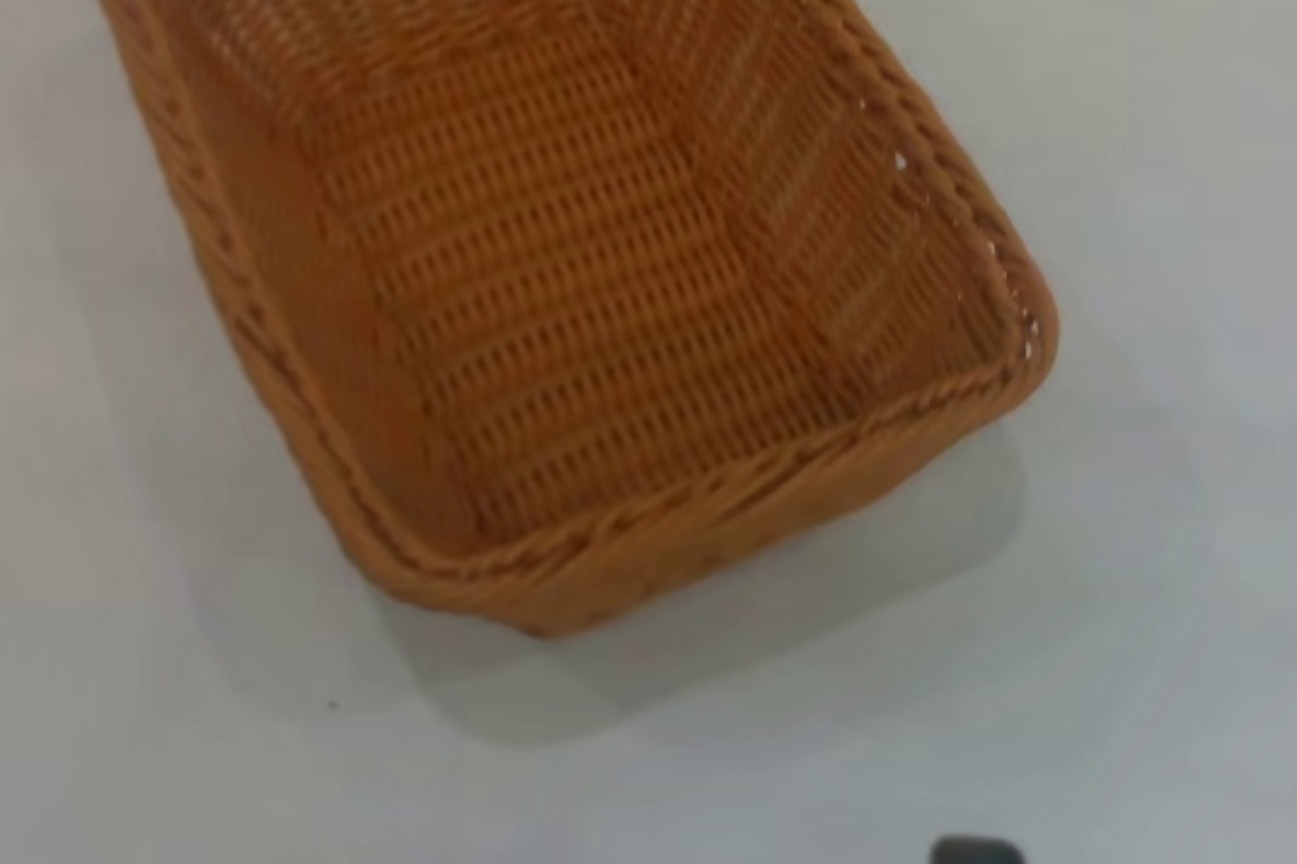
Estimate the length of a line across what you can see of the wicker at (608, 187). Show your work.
True span ≈ 20.4 cm
Edge pixels: (240, 351), (895, 60)
Apparent span = √((895 - 240)² + (351 - 60)²) = 717 px
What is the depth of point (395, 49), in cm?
51.0
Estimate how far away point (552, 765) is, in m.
0.427
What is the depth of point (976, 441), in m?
0.480
